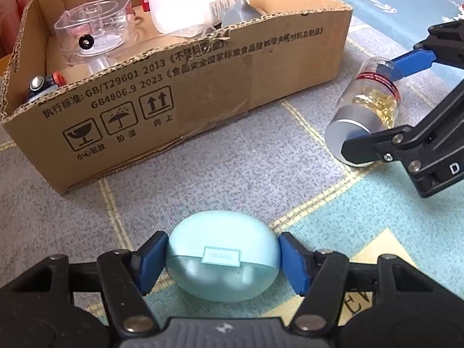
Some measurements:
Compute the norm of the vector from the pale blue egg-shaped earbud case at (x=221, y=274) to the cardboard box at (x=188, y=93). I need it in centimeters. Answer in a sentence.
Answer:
The real-world distance between the pale blue egg-shaped earbud case at (x=221, y=274) and the cardboard box at (x=188, y=93) is approximately 10.8 centimeters.
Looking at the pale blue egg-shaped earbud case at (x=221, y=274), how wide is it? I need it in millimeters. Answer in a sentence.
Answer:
Measured across, the pale blue egg-shaped earbud case at (x=221, y=274) comes to 53 millimeters.
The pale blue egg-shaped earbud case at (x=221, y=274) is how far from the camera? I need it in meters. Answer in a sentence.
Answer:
Seen from the camera, the pale blue egg-shaped earbud case at (x=221, y=274) lies at a depth of 0.126 meters.
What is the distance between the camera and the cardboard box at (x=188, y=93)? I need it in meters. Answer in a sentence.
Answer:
Relative to the camera, the cardboard box at (x=188, y=93) sits at a depth of 0.175 meters.
